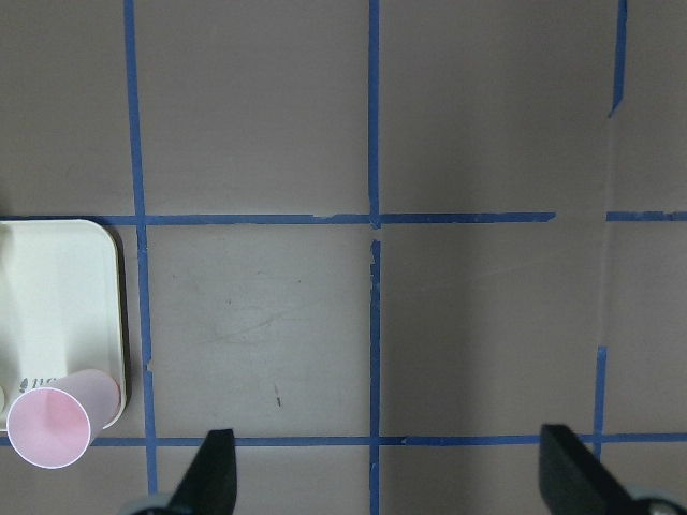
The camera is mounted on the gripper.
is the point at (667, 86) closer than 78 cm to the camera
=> Yes
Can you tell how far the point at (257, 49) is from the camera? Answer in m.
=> Approximately 0.492 m
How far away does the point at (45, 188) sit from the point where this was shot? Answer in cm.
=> Approximately 50.8 cm
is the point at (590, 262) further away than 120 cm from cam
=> No
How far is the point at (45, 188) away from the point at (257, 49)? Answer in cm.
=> Approximately 25.8 cm
